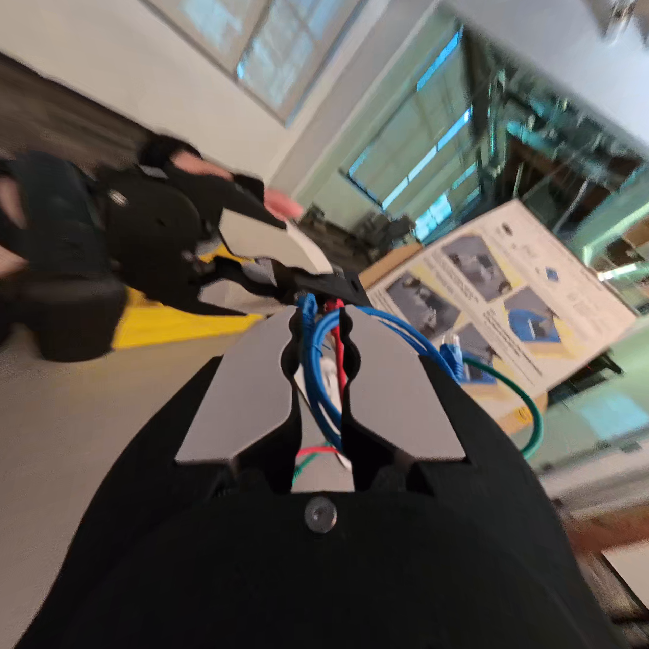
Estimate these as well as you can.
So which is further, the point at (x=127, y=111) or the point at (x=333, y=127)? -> point at (x=333, y=127)
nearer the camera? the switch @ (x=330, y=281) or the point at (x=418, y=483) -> point at (x=418, y=483)
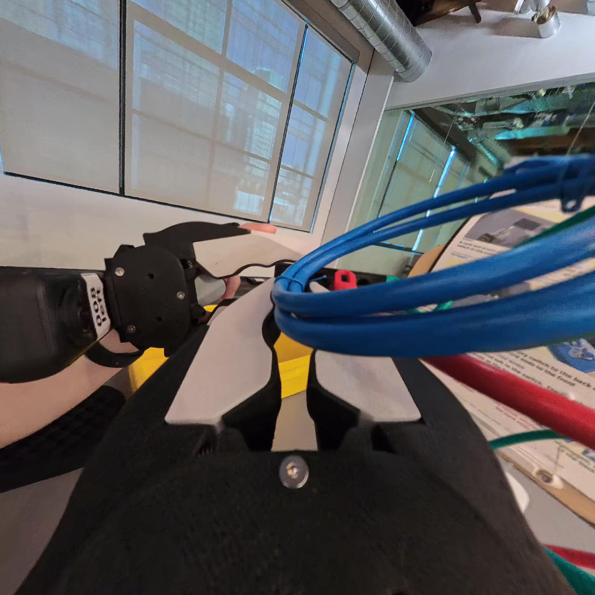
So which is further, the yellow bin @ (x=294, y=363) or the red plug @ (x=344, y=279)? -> yellow bin
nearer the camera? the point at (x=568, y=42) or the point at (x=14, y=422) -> point at (x=14, y=422)
